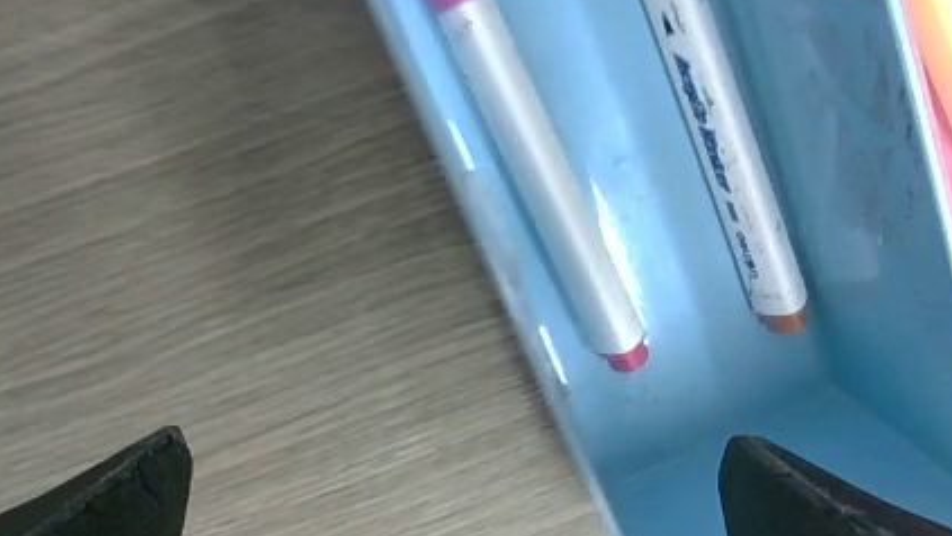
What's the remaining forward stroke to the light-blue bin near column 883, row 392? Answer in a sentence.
The forward distance from the fingertips along the gripper's axis to the light-blue bin near column 883, row 392 is 36 mm.
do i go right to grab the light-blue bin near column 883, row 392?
yes
